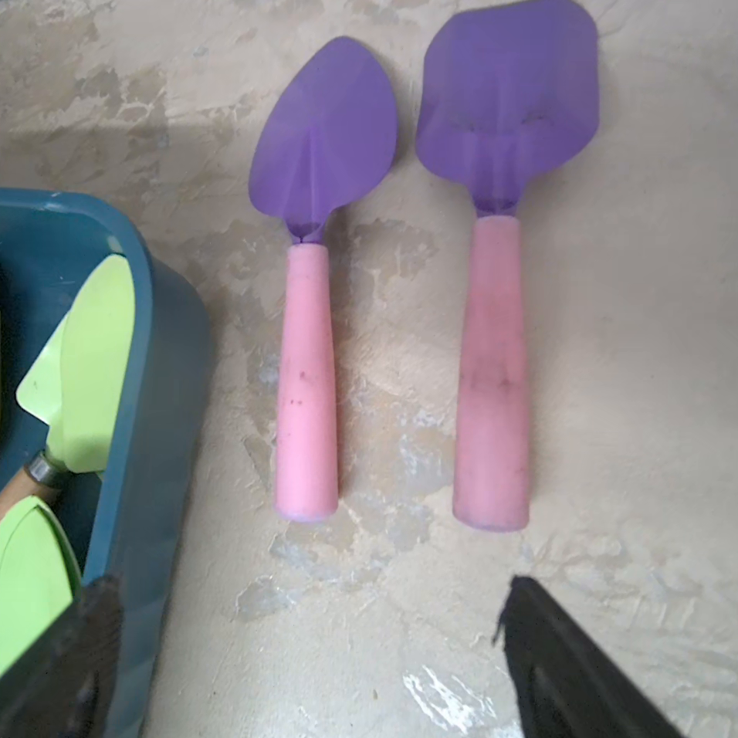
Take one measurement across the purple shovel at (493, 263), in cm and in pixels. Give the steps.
True span ≈ 19.9 cm
Edge pixels: (466, 523), (521, 2)
Span in the image = √((521 − 466)² + (523 − 2)²) = 524 px
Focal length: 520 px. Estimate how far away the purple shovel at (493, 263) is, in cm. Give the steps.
Depth = focal length × true span / span in the image = 520 × 19.9 / 524 = 19.7 cm
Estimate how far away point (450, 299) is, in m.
0.215
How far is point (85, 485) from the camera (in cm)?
26.2
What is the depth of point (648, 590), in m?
0.171
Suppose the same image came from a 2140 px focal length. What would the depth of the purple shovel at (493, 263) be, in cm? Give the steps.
Depth = focal length × true span / span in the image = 2140 × 19.9 / 524 = 81.3 cm
